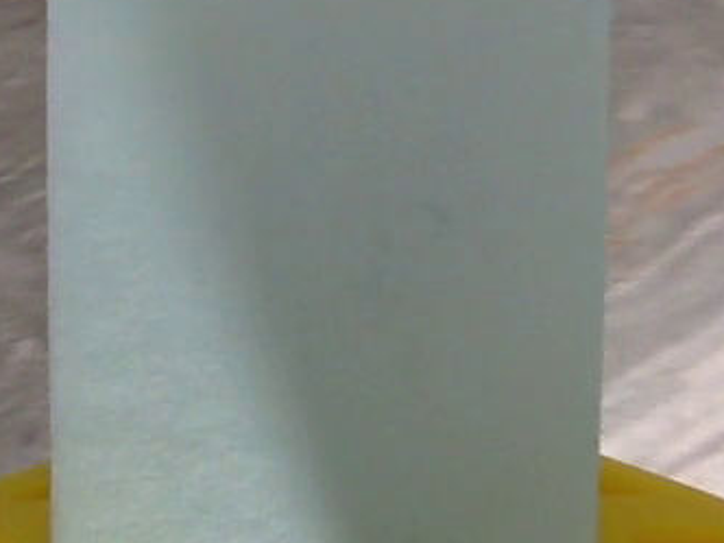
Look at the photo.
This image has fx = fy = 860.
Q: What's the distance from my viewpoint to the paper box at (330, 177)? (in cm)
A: 6.3 cm.
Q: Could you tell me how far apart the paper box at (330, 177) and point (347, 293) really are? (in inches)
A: 0.3 in.
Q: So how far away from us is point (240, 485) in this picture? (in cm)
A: 6.5 cm.
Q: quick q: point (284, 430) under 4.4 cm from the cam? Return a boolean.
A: False
